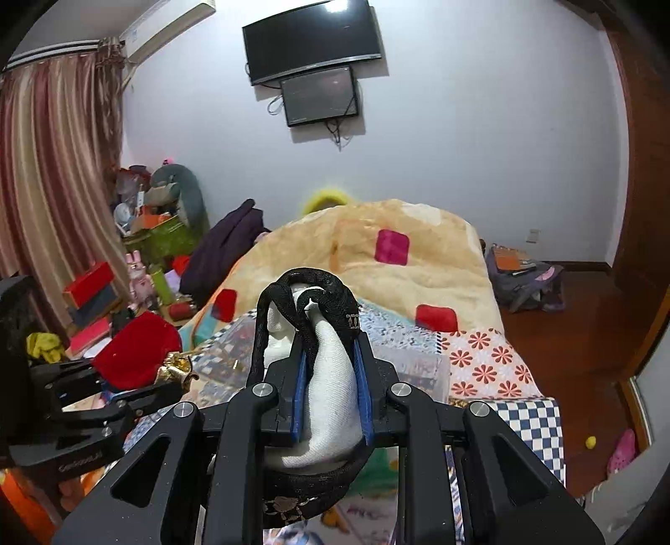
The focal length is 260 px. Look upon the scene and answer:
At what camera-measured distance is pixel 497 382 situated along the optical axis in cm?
31.1

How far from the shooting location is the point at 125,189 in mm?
1483

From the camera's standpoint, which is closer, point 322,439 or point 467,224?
point 322,439

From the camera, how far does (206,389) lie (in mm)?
310

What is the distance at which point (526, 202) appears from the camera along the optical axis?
3.804ft

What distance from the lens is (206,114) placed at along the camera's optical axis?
51.93 inches

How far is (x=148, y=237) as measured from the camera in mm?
1331

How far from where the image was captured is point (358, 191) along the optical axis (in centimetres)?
142.1

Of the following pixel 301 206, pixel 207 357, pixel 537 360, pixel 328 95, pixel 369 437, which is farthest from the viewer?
pixel 301 206

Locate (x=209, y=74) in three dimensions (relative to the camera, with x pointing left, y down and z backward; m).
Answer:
(0.768, -1.320, -1.157)

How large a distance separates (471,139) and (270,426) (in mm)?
1515

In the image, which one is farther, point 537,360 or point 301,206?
point 301,206

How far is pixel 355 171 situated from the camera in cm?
135.9

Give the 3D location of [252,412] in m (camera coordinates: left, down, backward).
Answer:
(0.022, 0.040, -0.067)

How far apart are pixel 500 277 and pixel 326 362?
1.33 metres

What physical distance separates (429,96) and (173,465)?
4.953 feet

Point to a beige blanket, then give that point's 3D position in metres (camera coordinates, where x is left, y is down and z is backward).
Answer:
(377, 235), at (-0.128, -0.109, -0.652)

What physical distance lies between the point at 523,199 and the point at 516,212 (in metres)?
0.10
